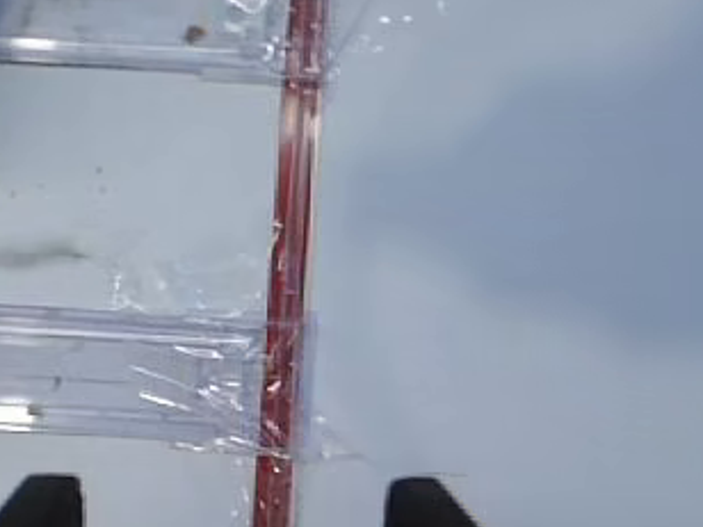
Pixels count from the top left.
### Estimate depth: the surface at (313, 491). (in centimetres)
Along the camera's viewing axis, the surface at (313, 491) is 31.9 centimetres out.

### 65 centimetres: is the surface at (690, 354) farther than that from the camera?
no

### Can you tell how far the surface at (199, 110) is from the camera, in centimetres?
The surface at (199, 110) is at a depth of 32.0 centimetres.

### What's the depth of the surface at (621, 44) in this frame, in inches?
Seen from the camera, the surface at (621, 44) lies at a depth of 12.8 inches.

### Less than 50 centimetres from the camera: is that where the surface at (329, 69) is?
yes

